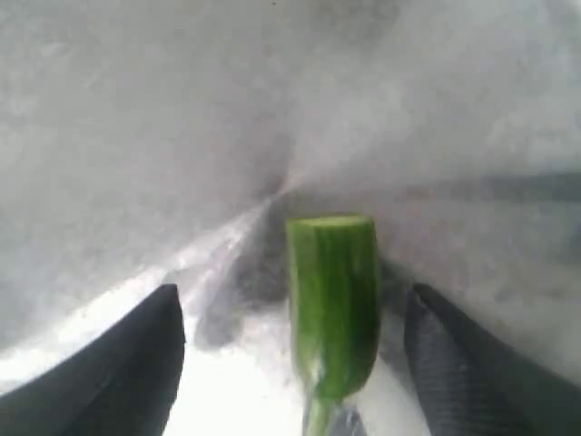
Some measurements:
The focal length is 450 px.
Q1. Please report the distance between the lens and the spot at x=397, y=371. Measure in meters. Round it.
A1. Around 0.14 m.

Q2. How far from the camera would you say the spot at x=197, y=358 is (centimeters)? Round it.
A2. The depth is 15 cm.

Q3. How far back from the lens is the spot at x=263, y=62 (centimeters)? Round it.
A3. I'd estimate 15 cm.

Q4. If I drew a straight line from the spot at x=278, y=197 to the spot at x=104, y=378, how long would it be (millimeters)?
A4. About 86 mm apart.

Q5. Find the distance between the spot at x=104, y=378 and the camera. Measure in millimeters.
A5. It's 74 mm away.

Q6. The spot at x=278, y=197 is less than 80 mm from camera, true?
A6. no

